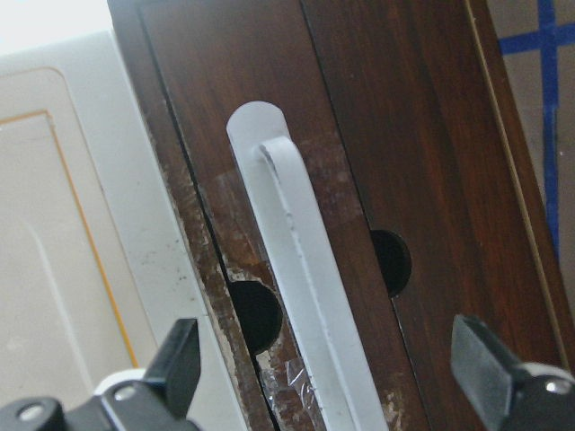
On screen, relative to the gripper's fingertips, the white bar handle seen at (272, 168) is higher.
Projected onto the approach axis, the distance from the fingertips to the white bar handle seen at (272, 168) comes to 3.0 centimeters.
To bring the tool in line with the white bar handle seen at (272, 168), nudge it left.
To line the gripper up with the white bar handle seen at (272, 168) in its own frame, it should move 2.1 centimeters left and 5.3 centimeters up.
